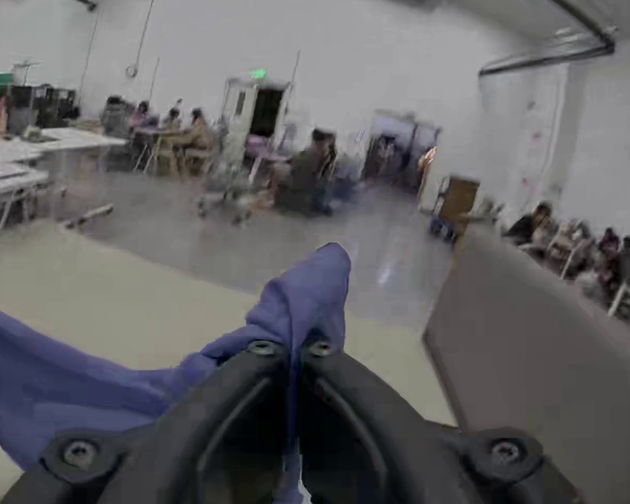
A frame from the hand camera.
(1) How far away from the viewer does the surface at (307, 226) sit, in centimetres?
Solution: 407.8
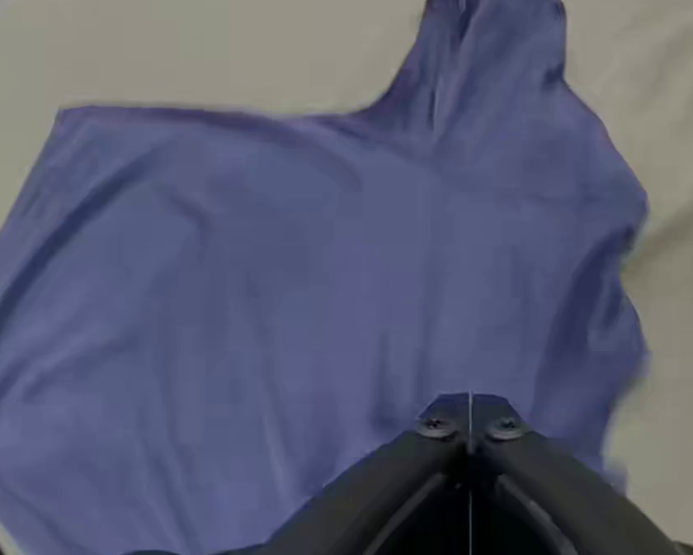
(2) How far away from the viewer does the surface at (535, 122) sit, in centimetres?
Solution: 27.5
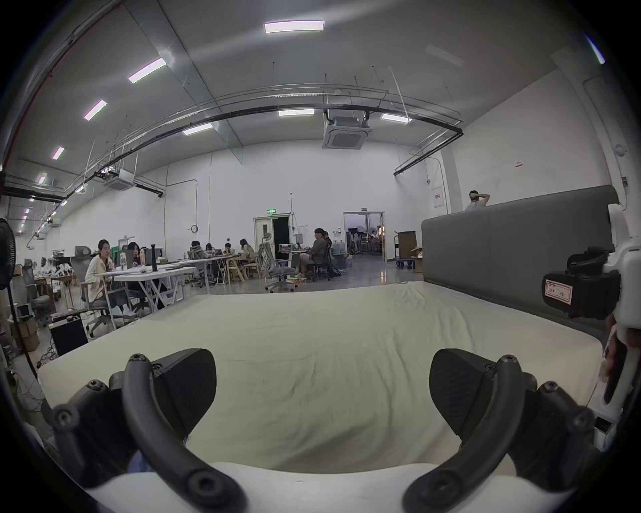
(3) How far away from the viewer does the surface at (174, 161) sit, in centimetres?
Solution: 627.2
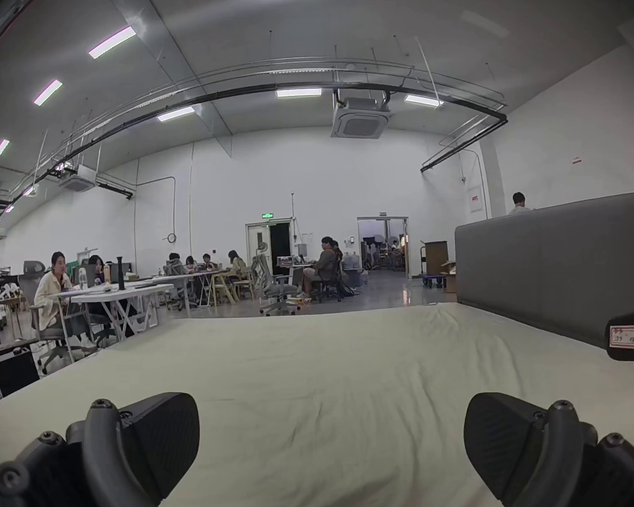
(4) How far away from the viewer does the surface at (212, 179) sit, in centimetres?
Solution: 724.6
